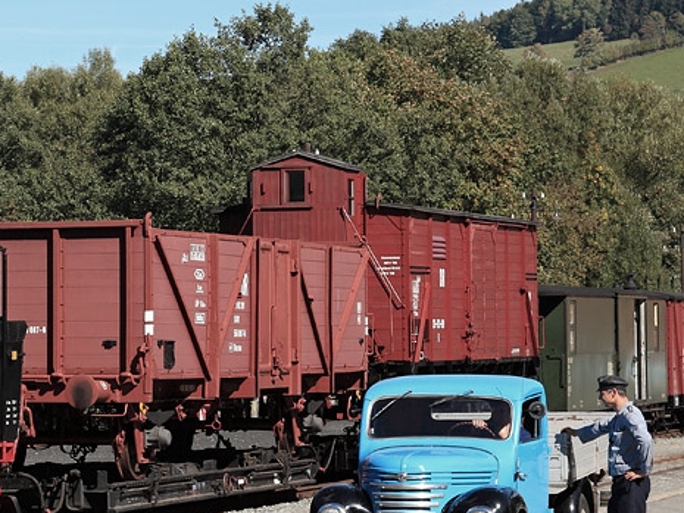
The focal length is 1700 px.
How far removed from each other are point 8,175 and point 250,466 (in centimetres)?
4727

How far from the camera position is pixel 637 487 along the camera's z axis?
1520cm

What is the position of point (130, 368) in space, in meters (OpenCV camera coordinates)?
(-2.43, 1.29, 19.49)

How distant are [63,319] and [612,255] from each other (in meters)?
57.6

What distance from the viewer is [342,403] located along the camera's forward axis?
85.2ft

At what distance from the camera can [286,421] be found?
24.3 meters

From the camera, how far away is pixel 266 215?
27.7m

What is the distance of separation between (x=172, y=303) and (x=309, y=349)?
4359 mm

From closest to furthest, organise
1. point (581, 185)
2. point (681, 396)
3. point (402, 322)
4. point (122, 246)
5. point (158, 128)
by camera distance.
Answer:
point (122, 246)
point (402, 322)
point (681, 396)
point (158, 128)
point (581, 185)

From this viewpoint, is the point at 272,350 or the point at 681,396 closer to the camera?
the point at 272,350

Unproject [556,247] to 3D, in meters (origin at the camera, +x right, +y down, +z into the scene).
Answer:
(8.65, -0.37, 70.98)

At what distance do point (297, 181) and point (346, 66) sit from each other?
4325cm

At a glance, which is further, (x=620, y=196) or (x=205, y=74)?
(x=620, y=196)

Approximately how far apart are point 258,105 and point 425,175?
7.74 m

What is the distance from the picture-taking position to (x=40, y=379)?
19.3m

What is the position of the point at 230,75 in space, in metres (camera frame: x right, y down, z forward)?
(-3.67, -5.96, 56.11)

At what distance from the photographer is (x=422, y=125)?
205ft

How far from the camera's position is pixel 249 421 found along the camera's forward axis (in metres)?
23.8

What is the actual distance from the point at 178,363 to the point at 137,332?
1064 millimetres

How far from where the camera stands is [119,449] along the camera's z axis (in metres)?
19.8

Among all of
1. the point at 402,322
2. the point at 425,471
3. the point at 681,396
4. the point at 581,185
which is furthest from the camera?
the point at 581,185

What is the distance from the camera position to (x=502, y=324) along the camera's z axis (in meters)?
31.3

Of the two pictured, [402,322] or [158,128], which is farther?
[158,128]
